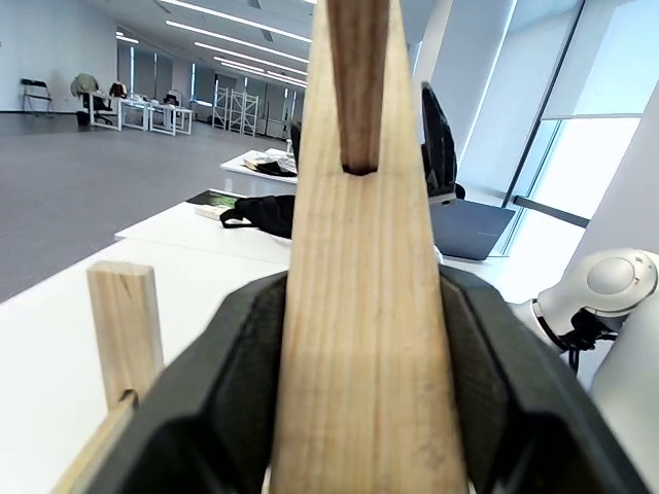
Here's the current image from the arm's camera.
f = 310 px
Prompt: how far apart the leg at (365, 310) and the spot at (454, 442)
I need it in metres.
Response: about 0.035 metres

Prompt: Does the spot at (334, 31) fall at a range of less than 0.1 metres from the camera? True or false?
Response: true

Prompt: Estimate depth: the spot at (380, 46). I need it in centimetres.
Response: about 6.3 centimetres

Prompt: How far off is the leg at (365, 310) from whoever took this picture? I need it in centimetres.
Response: about 8.0 centimetres

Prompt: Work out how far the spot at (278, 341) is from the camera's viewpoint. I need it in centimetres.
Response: about 7.7 centimetres

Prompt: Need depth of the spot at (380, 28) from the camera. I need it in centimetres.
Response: about 6.0 centimetres

